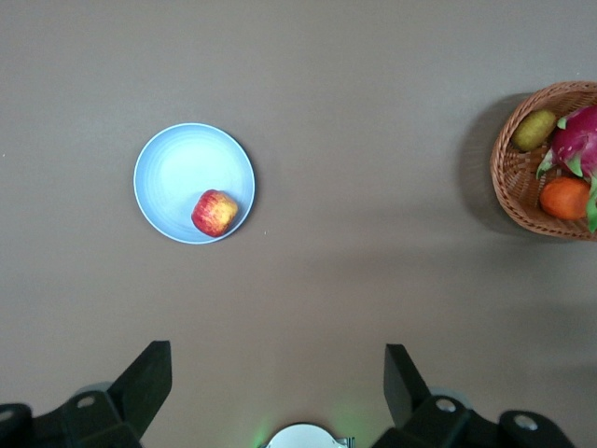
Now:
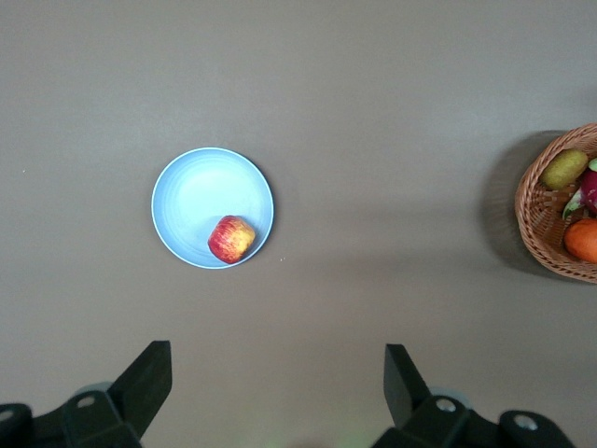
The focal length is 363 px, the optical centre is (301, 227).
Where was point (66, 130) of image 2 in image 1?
[45, 112]
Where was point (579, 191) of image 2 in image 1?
[550, 151]
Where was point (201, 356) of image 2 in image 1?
[192, 332]
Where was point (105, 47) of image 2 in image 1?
[79, 27]
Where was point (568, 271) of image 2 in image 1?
[544, 228]
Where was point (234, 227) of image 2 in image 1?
[216, 199]
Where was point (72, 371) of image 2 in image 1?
[64, 354]
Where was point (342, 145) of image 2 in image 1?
[319, 116]
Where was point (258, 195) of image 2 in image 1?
[239, 169]
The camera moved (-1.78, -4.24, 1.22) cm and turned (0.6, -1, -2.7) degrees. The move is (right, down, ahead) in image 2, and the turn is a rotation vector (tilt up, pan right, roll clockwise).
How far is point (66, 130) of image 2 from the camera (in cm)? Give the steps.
In image 1: (45, 112)
Lens distortion: small
With the camera's turn undone = (45, 112) rotated by (-0.6, 1, 2.7) degrees = (61, 106)
Shift in y = 106 − 130 = -24 px
Pixels from centre = 106 − 227 = -121 px
Depth = (focal length × move down − pixels from centre × move ahead) ÷ shift = (363 × (-4.24) − (-121) × 1.22) ÷ (-24) = (-1539.12 − (-147.62)) ÷ (-24) = -1391.5 ÷ (-24) = 58.0 cm
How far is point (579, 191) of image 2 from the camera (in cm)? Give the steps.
In image 1: (550, 151)
Lens distortion: small
With the camera's turn undone = (550, 151) rotated by (-0.6, 1, 2.7) degrees = (562, 166)
Shift in y = 166 − 191 = -25 px
Pixels from centre = 166 − 227 = -61 px
Depth = (focal length × move down − pixels from centre × move ahead) ÷ shift = (363 × (-4.24) − (-61) × 1.22) ÷ (-25) = (-1539.12 − (-74.42)) ÷ (-25) = -1464.7 ÷ (-25) = 58.6 cm
